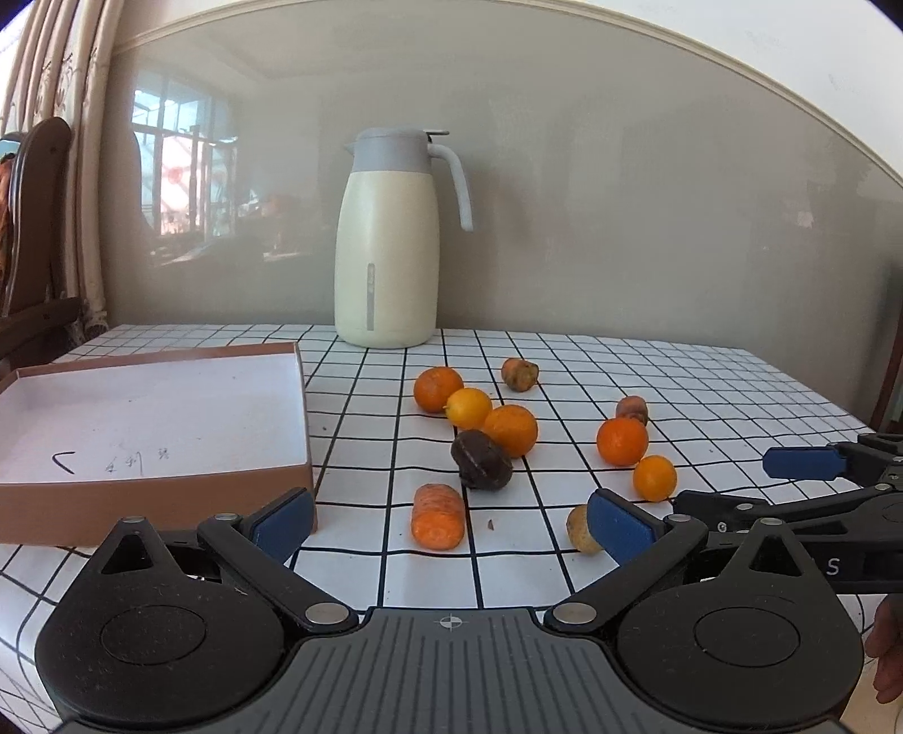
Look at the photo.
Give an estimate of the distance between the carrot stub @ x=437, y=513 and the cream thermos jug @ x=387, y=238. Give it in metres. Round it. Tell me briefly. -> Best guess: 0.35 meters.
Give an estimate of the distance between the dark round fruit @ x=484, y=464 and the brown box @ x=174, y=439. Give it in metres. Round it. Tell me briefly. -> Best guess: 0.24 meters.
To grasp the dark round fruit, what opening width is needed (metres)? Round it. Tell me briefly. -> Looks like 0.03 meters.
What's the carrot stub's width (metres)? Round it. Tell me briefly. -> roughly 0.03 meters
the brown box or the cream thermos jug nearer to camera
Answer in a sentence. -> The nearer one is the brown box.
